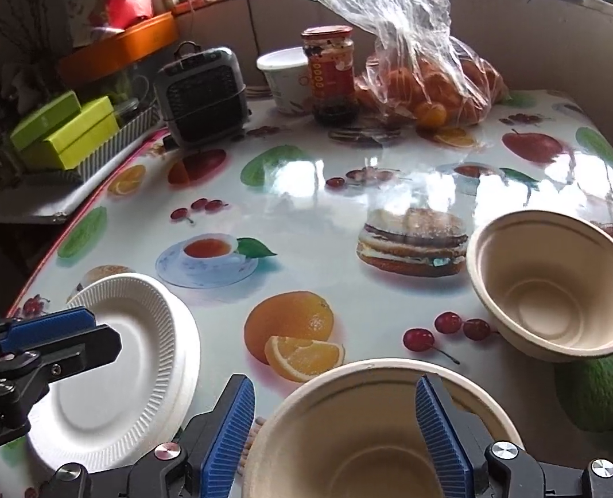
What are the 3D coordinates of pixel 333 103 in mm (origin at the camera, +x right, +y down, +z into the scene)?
(34, -196, 445)

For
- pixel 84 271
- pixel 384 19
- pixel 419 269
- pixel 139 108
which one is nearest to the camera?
pixel 419 269

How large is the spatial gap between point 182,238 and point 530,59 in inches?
25.84

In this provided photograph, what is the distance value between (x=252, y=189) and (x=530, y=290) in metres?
0.29

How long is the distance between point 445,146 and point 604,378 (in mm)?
313

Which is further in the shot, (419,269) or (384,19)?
(384,19)

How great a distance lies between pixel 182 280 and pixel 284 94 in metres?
0.33

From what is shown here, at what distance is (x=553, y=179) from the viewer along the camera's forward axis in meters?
0.32

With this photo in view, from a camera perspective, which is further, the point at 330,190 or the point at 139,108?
the point at 139,108

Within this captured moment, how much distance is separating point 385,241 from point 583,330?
0.573 ft

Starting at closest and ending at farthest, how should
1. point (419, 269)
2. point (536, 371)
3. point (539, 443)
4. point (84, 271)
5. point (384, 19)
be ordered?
point (539, 443) < point (536, 371) < point (419, 269) < point (84, 271) < point (384, 19)

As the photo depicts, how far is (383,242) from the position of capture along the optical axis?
0.29m

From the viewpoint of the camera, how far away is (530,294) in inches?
8.78

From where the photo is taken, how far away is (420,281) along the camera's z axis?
0.838 ft

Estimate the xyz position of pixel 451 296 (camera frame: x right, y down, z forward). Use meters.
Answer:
(0.105, 0.033, 0.240)

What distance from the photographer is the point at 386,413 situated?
17.0cm

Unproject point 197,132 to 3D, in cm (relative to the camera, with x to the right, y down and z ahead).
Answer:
(-15.7, -16.9, 47.0)

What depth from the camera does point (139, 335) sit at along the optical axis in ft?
0.81

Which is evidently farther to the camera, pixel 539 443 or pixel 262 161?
pixel 262 161

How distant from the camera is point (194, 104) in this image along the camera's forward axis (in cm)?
44.0

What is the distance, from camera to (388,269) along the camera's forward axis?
0.883 feet

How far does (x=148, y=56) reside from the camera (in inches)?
25.18

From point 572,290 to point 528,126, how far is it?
30.9cm
